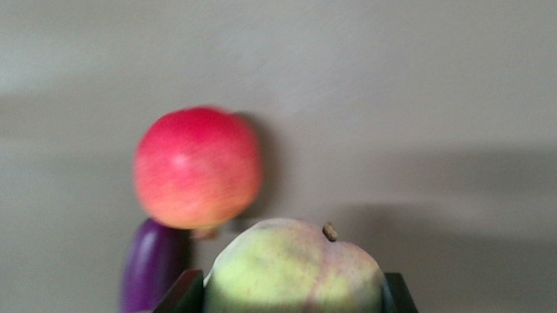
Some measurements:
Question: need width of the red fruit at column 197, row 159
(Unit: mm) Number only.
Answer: 74

